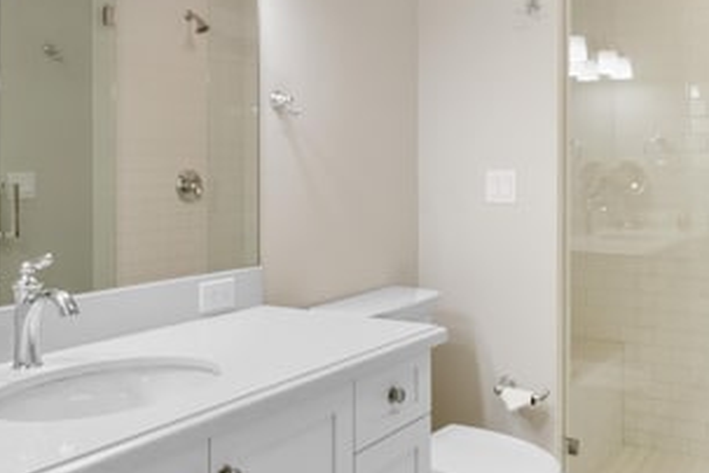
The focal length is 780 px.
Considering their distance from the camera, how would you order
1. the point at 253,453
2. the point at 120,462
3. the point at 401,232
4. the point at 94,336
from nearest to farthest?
the point at 120,462 → the point at 253,453 → the point at 94,336 → the point at 401,232

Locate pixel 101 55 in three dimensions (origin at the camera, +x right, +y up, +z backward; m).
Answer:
(-0.56, 0.41, -1.81)

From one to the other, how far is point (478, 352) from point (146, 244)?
1.28m

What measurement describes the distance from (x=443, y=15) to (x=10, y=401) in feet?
6.14

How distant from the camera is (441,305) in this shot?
2789 millimetres

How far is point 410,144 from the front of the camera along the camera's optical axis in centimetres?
278

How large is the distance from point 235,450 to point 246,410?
0.07m

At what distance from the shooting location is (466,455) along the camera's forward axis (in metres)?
2.26

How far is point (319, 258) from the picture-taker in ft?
7.87

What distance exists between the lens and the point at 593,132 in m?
2.56

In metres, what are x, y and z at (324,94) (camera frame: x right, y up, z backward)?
(-0.09, 0.43, -2.38)

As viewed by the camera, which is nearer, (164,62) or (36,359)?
(36,359)

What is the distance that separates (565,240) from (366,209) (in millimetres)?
673

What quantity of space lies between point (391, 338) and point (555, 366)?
107 centimetres

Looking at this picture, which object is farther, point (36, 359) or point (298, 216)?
point (298, 216)

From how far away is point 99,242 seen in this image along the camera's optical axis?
1812 mm

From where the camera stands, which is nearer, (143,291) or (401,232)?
(143,291)

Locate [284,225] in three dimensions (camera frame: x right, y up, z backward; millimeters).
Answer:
(-195, 35, -2284)

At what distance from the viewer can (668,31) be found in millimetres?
2479

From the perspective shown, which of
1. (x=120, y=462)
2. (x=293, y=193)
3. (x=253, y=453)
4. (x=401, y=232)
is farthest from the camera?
(x=401, y=232)

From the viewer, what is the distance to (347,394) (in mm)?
1566

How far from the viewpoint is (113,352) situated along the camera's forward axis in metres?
1.67

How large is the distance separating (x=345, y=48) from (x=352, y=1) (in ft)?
0.52
